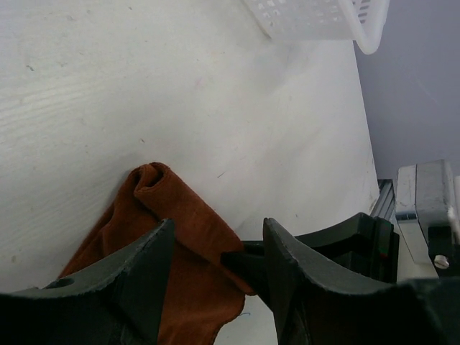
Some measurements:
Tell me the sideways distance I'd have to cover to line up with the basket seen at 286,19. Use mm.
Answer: 59 millimeters right
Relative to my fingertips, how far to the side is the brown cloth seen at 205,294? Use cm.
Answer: 1.5 centimeters left
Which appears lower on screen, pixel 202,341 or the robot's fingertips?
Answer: pixel 202,341
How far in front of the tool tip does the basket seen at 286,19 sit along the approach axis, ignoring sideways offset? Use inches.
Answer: 8.1 inches
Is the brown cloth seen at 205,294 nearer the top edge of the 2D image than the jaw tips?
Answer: no
